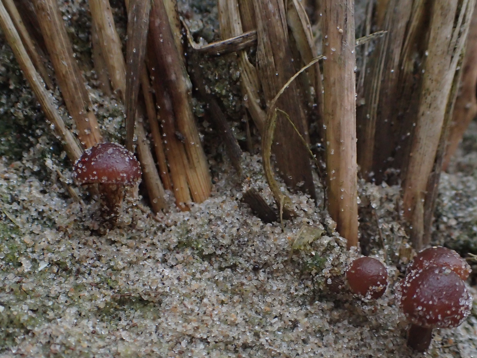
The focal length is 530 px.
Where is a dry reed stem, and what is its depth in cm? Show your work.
Position in the image: (268, 143)
Edges: (281, 222), (297, 71)
Span in the image = √((297 - 281)² + (222 - 71)²) = 152 px
Real span ≈ 3.0 cm
Depth = focal length · real span / span in the image = 530 · 3.0 / 152 = 10.5 cm
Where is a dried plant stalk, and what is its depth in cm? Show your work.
Position in the image: (170, 135)
Edges: (149, 42), (186, 209)
Span in the image = √((186 - 149)² + (209 - 42)²) = 171 px
Real span ≈ 3.6 cm
Depth = focal length · real span / span in the image = 530 · 3.6 / 171 = 11.2 cm
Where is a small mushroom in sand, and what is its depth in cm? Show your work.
Position in the image: (433, 303)
Edges: (412, 347), (449, 268)
Span in the image = √((449 - 412)² + (347 - 268)²) = 87 px
Real span ≈ 1.5 cm
Depth = focal length · real span / span in the image = 530 · 1.5 / 87 = 9.1 cm
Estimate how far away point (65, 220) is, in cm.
10.5
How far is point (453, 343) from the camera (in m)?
0.108
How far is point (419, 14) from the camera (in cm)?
11.1
